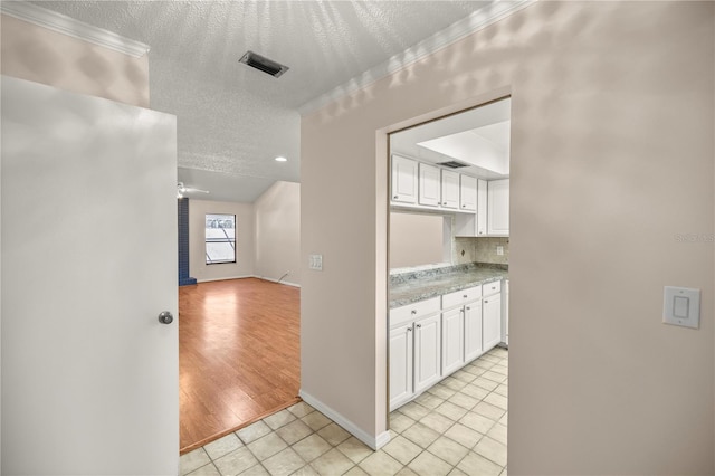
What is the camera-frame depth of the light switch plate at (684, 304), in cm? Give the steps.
Edges: (681, 287), (681, 326)
Physical size across the line of sight ≈ 12.5 cm
Size in the image = 326 − 287 = 39 px
Focal length ≈ 300 px
Distance from the camera = focal length × physical size ÷ size in the image = 300 × 12.5 ÷ 39 = 96.2 cm
